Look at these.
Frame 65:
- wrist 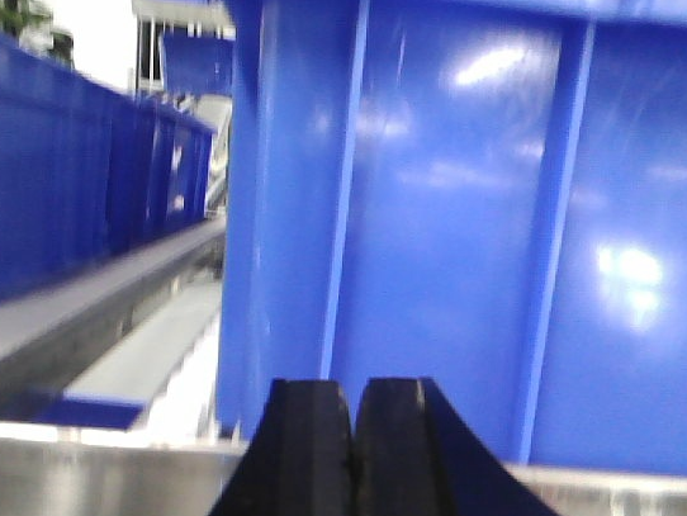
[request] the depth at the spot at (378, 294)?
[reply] Looking through the camera, the spot at (378, 294) is about 20.7 centimetres away.
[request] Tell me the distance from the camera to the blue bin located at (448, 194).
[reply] Judging by eye, the blue bin located at (448, 194) is 19.8 centimetres from the camera.
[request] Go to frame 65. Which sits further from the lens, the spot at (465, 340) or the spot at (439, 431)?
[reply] Between the spot at (439, 431) and the spot at (465, 340), the object deeper in the scene is the spot at (465, 340).
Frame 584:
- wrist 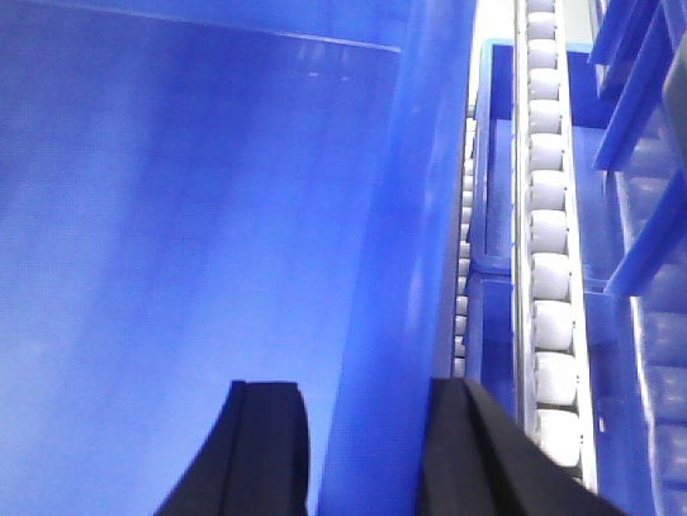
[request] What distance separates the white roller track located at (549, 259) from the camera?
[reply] Along the camera's viewing axis, the white roller track located at (549, 259) is 41.5 centimetres out.
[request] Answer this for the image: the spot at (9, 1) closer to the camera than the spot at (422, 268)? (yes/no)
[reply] No
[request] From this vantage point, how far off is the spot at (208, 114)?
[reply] Measured from the camera, the spot at (208, 114) is 33.2 centimetres away.
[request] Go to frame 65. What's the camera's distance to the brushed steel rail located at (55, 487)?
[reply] The distance from the camera to the brushed steel rail located at (55, 487) is 20.4 centimetres.
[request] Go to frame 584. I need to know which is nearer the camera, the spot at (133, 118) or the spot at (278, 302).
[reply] Of the spot at (133, 118) and the spot at (278, 302), the shallower in depth is the spot at (278, 302).
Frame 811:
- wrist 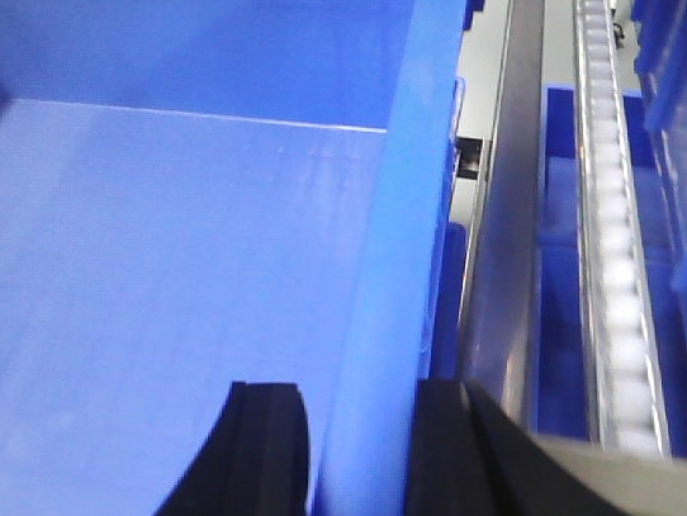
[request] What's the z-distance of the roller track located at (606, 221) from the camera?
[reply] Relative to the camera, the roller track located at (606, 221) sits at a depth of 47.3 centimetres.
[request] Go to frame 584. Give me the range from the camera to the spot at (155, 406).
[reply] The distance between the lens and the spot at (155, 406) is 26.4 centimetres.
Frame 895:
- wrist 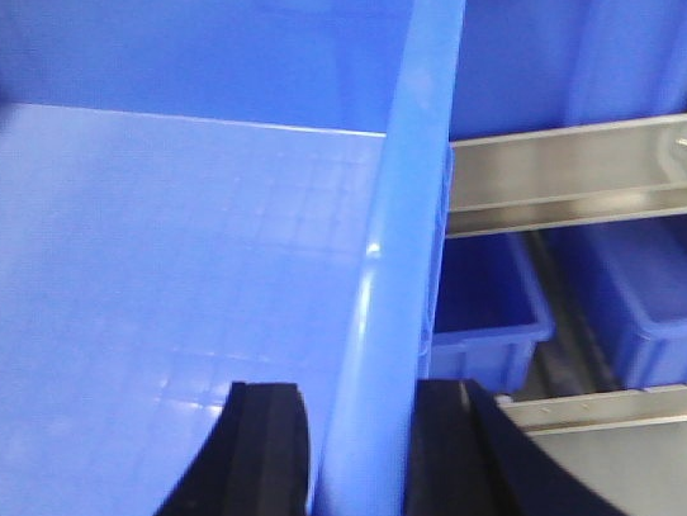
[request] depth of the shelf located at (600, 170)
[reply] The depth of the shelf located at (600, 170) is 48.9 centimetres.
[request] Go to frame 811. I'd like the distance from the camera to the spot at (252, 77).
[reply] The estimated depth of the spot at (252, 77) from the camera is 35.2 centimetres.
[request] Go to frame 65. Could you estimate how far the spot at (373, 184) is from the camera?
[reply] The photo places the spot at (373, 184) at a depth of 19.8 centimetres.
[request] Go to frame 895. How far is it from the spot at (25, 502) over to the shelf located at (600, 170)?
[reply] The direct distance between the spot at (25, 502) and the shelf located at (600, 170) works out to 43.5 centimetres.
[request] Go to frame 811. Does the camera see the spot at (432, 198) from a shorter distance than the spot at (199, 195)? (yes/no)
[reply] Yes
